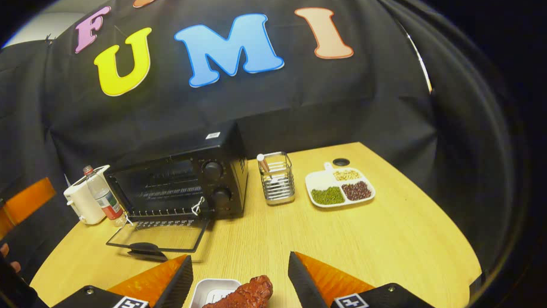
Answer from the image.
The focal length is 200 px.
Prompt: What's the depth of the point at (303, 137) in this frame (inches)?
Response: Somewhere near 27.6 in.

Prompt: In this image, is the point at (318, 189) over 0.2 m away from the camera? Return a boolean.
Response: True

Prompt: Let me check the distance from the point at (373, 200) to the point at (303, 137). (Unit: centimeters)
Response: I get 39.1 cm.

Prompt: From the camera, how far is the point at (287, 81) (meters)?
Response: It's about 0.631 m away.

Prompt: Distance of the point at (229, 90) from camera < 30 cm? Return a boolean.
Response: False

